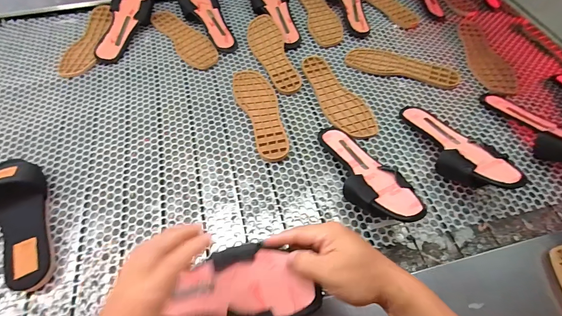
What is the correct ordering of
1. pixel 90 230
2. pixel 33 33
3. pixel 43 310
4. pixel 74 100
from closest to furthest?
pixel 43 310 → pixel 90 230 → pixel 74 100 → pixel 33 33

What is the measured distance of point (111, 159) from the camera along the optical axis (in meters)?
0.532

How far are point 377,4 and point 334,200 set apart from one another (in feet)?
2.093

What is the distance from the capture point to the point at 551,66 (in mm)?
735

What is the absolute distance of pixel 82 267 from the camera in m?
0.420

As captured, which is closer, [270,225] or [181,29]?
[270,225]

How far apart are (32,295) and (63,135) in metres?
0.305

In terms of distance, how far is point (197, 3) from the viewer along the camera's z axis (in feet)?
2.390

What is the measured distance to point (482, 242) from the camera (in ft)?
1.560

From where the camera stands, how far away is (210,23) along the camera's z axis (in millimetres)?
723

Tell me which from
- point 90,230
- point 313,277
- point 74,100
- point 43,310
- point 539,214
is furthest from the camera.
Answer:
point 74,100

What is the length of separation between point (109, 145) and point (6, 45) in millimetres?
462

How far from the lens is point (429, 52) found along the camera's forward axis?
2.461ft

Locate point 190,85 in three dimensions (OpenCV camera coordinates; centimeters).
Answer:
(-21.0, -16.7, 64.7)

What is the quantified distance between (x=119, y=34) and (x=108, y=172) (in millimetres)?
389

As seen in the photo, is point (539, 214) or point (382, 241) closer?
point (382, 241)

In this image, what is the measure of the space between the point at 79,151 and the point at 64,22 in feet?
1.511

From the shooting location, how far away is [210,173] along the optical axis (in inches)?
20.54

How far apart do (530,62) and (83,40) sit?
1123 millimetres

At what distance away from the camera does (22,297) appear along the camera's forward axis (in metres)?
0.392

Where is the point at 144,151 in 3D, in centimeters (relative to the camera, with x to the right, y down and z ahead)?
(-26.7, -1.3, 54.3)

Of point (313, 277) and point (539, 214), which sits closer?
point (313, 277)

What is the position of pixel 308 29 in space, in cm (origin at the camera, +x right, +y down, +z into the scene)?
(7.1, -34.4, 77.5)
